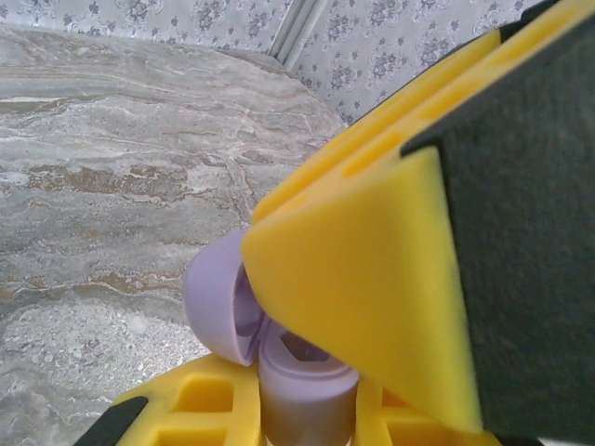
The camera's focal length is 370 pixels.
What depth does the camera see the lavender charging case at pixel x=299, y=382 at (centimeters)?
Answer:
6.2
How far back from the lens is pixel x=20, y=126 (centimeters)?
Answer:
27.9
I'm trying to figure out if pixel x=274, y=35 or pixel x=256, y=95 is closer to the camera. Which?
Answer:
pixel x=256, y=95
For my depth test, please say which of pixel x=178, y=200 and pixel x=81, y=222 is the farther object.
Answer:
pixel x=178, y=200
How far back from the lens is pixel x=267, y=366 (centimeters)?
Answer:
6.5
